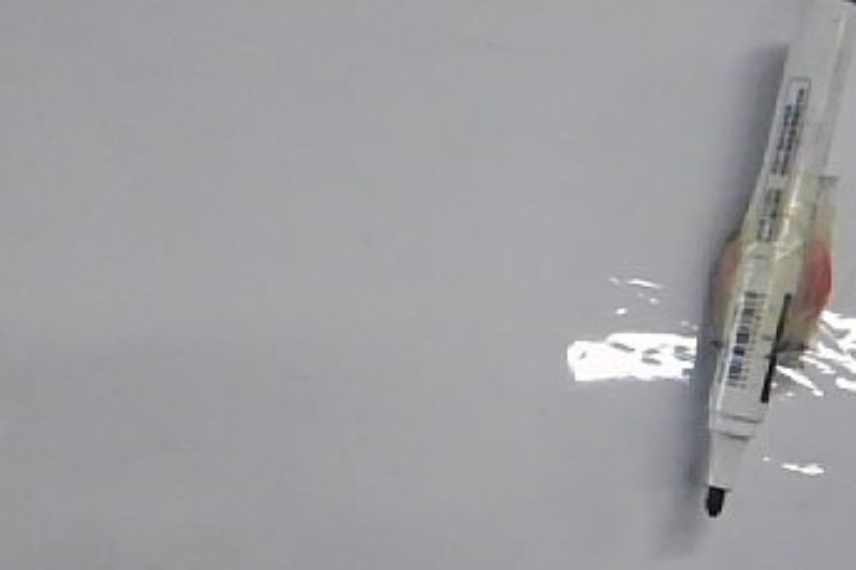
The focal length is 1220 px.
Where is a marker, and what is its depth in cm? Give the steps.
Location: (772, 240)
Edge pixels: (741, 230), (804, 244)
Size in pixels = √((804 - 741)² + (244 - 230)²) = 65 px
Real size ≈ 1.6 cm
Distance from the camera = focal length × real size / size in pixels = 1220 × 1.6 / 65 = 30.0 cm
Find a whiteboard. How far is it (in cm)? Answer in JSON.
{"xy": [237, 262], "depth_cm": 31.3}
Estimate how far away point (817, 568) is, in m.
0.329
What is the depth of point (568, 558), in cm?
32.4
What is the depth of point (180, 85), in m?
0.309
